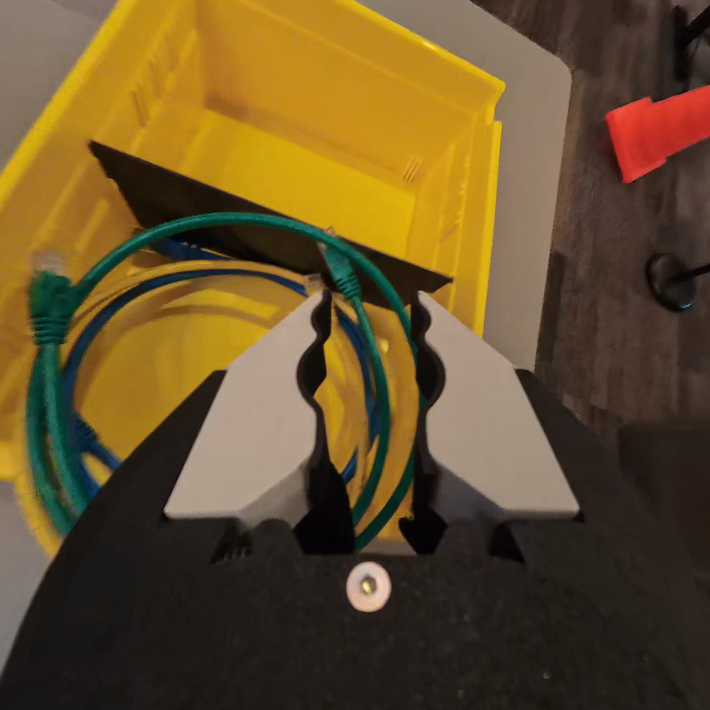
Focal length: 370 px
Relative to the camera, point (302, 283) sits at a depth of 0.252 metres.
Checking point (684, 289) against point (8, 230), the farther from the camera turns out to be point (684, 289).
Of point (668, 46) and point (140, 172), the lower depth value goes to point (140, 172).
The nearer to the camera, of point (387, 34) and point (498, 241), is point (387, 34).
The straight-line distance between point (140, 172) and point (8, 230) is 0.062 metres.
